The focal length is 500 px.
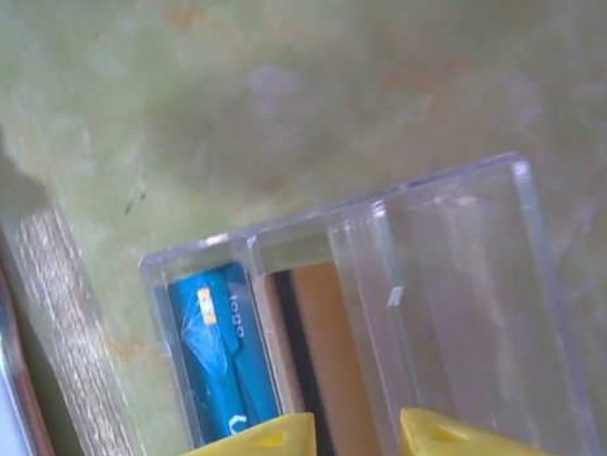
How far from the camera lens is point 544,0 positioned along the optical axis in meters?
0.17

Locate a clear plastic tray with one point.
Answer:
[487,302]

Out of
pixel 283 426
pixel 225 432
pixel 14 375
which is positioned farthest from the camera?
pixel 14 375

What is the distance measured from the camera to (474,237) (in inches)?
6.64

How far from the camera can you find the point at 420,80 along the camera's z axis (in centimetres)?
17.5

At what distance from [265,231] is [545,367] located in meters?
0.11

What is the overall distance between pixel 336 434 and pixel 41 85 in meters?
0.17

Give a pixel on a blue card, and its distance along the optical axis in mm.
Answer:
[222, 354], 150 mm

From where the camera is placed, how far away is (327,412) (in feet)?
0.44

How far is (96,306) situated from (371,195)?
0.355ft

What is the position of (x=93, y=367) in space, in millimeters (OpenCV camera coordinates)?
(-76, 51, 189)

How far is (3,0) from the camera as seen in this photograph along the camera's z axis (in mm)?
202

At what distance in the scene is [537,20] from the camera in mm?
170

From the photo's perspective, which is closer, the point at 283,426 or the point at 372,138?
the point at 283,426

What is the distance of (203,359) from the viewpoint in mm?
161

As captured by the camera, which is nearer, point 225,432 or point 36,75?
point 225,432

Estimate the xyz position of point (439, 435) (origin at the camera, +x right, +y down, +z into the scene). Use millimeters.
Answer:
(22, 33, 78)

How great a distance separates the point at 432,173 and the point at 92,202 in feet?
0.41

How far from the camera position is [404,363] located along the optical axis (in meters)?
0.16
